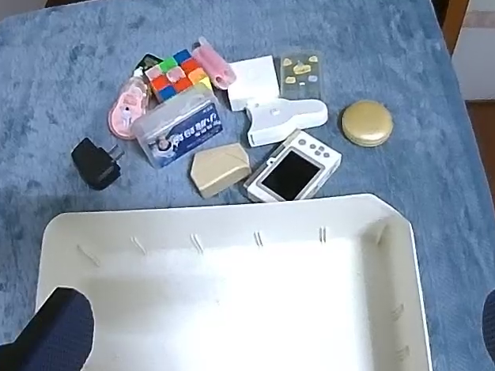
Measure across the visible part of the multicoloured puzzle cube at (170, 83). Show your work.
Physical size ~ 5.6 cm
Edge pixels: (153, 92), (201, 67)
Size in the image = sqrt((201 - 153)**2 + (92 - 67)**2) = 54 px
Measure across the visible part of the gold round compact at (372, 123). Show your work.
Physical size ~ 5.4 cm
Edge pixels: (341, 123), (392, 123)
Size in the image = 392 - 341 = 51 px
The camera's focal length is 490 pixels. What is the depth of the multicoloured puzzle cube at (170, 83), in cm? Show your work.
Depth = focal length * physical size / size in the image = 490 * 5.6 / 54 = 50.8 cm
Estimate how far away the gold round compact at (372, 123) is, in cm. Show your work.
Depth = focal length * physical size / size in the image = 490 * 5.4 / 51 = 51.9 cm
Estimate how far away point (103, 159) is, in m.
0.489
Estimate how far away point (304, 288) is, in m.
0.434
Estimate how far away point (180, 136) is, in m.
0.483
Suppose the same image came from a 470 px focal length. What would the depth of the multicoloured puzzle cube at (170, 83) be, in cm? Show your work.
Depth = focal length * physical size / size in the image = 470 * 5.6 / 54 = 48.7 cm
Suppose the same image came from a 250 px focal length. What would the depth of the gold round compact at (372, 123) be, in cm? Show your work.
Depth = focal length * physical size / size in the image = 250 * 5.4 / 51 = 26.5 cm
